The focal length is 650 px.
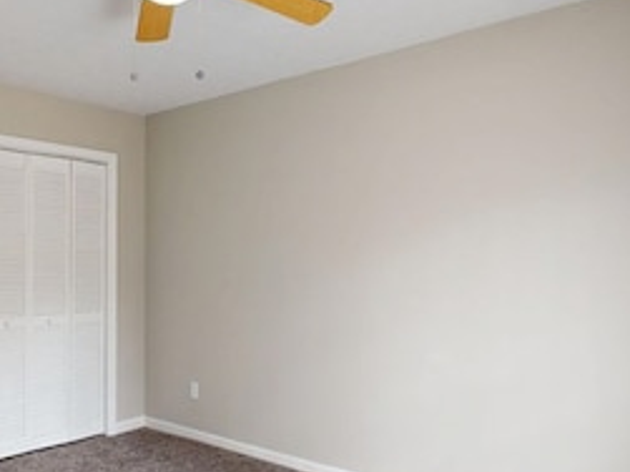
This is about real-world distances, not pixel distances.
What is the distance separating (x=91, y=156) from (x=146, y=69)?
1043mm

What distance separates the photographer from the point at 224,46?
11.3 ft

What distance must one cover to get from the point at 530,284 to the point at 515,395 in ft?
1.72

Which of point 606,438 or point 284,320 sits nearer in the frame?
point 606,438

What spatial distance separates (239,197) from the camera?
4.28 m

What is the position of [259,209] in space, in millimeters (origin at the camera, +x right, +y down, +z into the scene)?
(-382, -164, 4183)

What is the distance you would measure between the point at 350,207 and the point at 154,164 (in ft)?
5.86

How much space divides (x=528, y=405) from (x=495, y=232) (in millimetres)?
822

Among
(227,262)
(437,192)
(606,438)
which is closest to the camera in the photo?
(606,438)

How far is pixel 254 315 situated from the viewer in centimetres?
418

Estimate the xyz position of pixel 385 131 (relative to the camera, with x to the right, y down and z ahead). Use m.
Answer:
(0.35, -0.56, 3.65)

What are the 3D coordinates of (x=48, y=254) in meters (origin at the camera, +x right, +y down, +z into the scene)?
(-1.84, 0.13, 4.26)

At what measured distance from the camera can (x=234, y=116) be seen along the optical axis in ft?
14.2

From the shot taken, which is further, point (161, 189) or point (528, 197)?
point (161, 189)

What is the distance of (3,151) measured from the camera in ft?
13.1

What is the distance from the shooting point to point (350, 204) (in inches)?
149

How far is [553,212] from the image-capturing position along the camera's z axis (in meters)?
3.09

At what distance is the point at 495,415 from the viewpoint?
3221mm

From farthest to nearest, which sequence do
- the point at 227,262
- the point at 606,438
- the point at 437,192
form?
the point at 227,262 → the point at 437,192 → the point at 606,438

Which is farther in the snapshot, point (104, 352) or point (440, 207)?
point (104, 352)

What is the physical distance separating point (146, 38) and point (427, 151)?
1594 millimetres

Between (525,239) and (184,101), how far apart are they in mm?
2503

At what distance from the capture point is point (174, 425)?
4.58 metres
